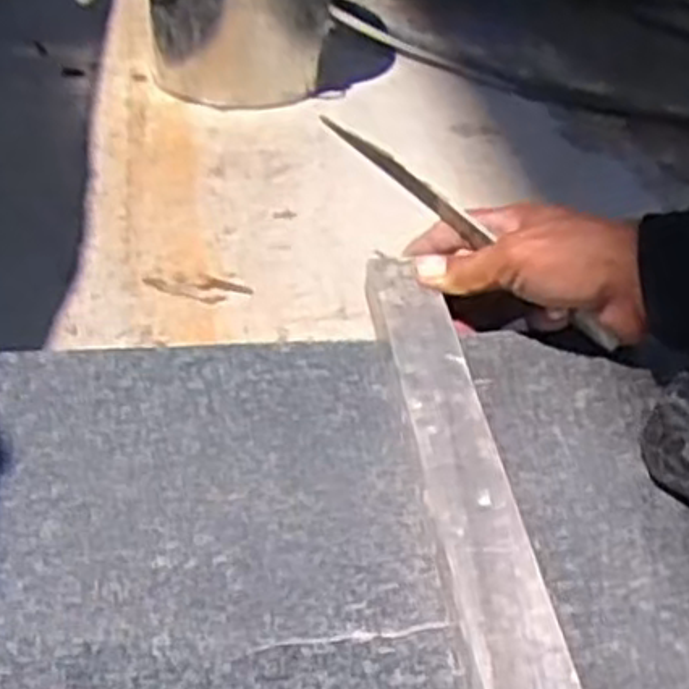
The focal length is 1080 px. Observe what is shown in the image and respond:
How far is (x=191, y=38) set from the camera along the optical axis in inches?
37.21

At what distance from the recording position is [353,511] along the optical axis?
1.682ft

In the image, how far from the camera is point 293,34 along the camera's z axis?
3.149ft

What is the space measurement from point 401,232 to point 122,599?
1.261ft

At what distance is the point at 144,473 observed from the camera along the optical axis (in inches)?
20.89

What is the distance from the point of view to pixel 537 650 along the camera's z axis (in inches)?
16.53

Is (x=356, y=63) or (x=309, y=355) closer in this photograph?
(x=309, y=355)

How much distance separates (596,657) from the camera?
0.449 m

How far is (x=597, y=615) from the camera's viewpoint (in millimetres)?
467

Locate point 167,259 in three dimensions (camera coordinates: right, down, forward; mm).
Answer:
(-123, -59, 758)

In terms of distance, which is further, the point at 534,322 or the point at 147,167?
the point at 147,167

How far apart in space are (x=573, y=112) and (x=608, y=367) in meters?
0.447

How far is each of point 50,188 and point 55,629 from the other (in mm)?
490

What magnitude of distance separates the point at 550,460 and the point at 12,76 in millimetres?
692

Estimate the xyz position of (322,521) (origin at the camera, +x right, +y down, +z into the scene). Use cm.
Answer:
(-1.0, 8.2, 50.7)

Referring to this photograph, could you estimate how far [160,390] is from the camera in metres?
0.578

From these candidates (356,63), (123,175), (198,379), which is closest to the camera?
(198,379)

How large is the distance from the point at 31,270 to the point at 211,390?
0.849 ft

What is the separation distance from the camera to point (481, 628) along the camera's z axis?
0.429 m

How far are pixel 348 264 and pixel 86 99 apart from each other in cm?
36.7

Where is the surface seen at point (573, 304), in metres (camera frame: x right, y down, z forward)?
(0.125, -0.022, 0.584)

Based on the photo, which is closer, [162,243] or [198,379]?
[198,379]

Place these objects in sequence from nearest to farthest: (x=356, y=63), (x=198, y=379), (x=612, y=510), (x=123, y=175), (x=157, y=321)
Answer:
1. (x=612, y=510)
2. (x=198, y=379)
3. (x=157, y=321)
4. (x=123, y=175)
5. (x=356, y=63)
